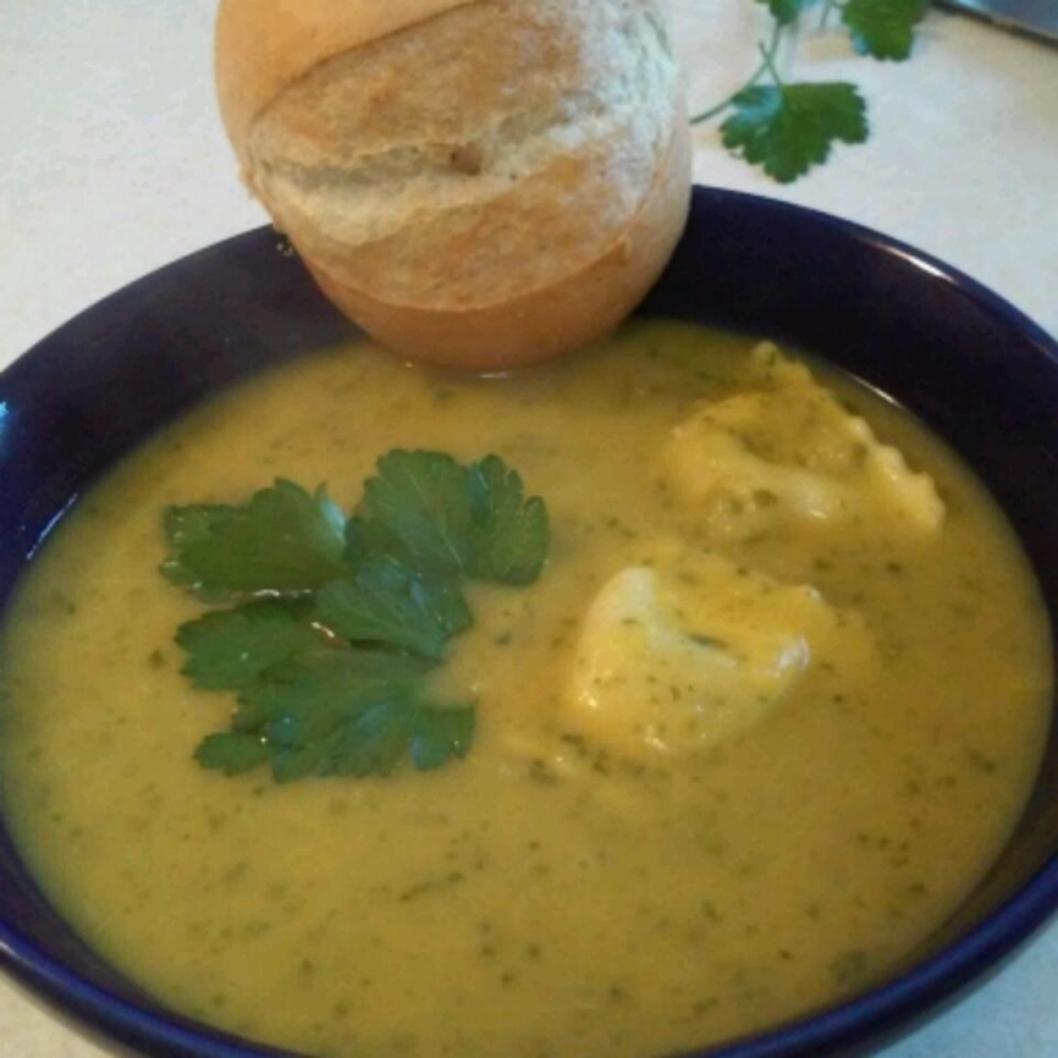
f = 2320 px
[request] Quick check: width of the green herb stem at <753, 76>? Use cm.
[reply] 0.2 centimeters.
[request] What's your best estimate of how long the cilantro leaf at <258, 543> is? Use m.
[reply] 0.025 meters.
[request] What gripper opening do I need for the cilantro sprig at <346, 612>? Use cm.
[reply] 4.7 centimeters.
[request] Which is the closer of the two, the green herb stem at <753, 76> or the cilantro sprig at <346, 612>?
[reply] The cilantro sprig.
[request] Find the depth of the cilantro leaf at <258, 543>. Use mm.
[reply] 335 millimeters.
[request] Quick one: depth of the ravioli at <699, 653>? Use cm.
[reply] 31.6 centimeters.
